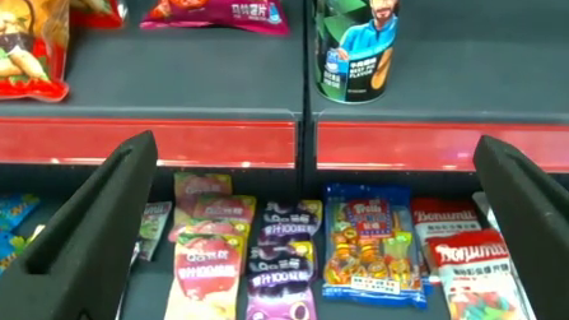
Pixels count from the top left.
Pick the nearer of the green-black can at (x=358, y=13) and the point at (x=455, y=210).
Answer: green-black can at (x=358, y=13)
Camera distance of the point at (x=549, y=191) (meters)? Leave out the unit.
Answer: 0.096
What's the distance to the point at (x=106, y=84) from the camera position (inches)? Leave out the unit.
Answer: 15.5
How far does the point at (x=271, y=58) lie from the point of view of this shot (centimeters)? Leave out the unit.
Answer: 43.2
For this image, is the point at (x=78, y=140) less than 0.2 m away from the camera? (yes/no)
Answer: no
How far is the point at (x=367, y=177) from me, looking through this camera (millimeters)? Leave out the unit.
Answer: 819
